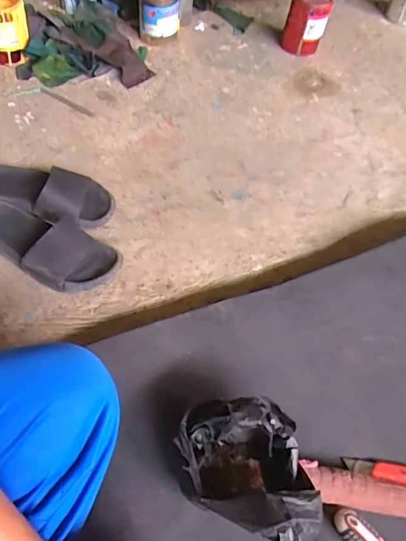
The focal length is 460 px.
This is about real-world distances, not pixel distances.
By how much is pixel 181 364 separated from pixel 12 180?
475 mm

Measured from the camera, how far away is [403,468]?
2.123 ft

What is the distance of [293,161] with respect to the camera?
1061 mm

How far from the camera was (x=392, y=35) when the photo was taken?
1.367 meters

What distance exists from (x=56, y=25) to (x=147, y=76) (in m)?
0.262

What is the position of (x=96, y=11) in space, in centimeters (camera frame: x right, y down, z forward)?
(-30.7, -74.3, 126.2)

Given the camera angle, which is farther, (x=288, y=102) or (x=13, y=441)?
(x=288, y=102)

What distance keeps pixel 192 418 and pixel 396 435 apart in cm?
29.4

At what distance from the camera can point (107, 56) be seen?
1.134 m

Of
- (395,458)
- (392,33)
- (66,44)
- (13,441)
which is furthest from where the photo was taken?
(392,33)

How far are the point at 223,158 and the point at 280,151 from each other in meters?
0.153

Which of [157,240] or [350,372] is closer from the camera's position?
[350,372]

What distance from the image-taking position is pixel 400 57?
1.300 m

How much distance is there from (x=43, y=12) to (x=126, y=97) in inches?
14.51

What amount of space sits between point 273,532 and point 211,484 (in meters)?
0.091

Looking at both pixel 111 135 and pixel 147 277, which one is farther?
pixel 111 135

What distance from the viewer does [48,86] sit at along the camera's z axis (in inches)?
43.13

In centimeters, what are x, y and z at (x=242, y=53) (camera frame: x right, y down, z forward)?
(10.5, -61.8, 129.1)

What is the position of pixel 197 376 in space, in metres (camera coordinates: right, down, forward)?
(-0.012, 0.151, 0.687)

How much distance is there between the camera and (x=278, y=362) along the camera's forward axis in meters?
0.727

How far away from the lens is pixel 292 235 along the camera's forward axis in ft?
3.053

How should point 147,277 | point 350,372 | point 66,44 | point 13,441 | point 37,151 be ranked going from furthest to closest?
point 66,44, point 37,151, point 147,277, point 350,372, point 13,441

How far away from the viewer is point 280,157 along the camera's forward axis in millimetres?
1068
